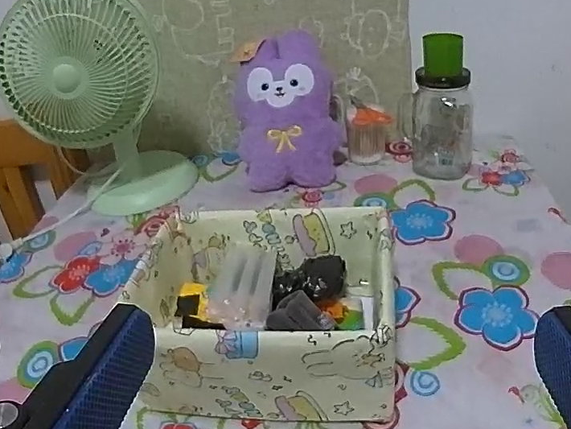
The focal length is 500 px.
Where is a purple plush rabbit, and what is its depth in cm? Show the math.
Position in the image: (290, 139)
Opposite edges: (238, 115), (329, 106)
Size in pixels = √((329 - 238)² + (115 - 106)²) = 91 px
True size ≈ 12.4 cm
Distance = focal length × true size / size in pixels = 500 × 12.4 / 91 = 68.1 cm
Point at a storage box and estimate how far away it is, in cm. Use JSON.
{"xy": [264, 375], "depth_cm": 30.3}
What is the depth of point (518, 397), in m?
0.338
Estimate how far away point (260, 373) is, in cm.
30.2
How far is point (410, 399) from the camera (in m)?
0.348
